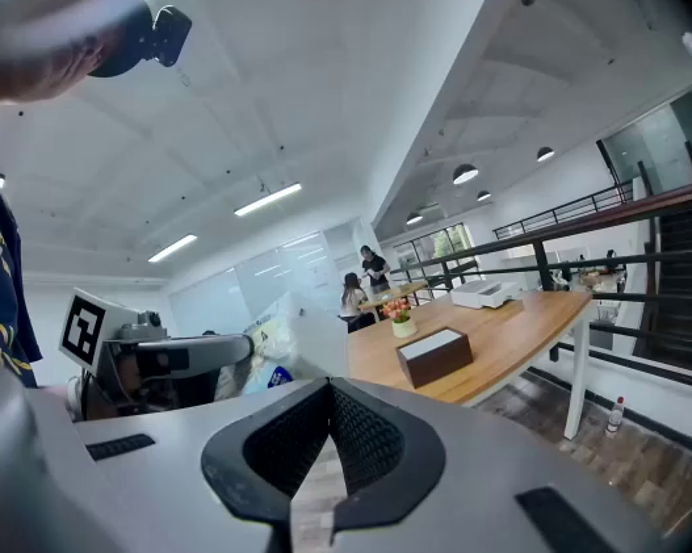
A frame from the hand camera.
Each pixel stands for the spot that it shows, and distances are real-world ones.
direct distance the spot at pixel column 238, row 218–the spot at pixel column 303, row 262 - 1.89 meters
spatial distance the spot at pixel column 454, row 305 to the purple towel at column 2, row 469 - Purple towel not found
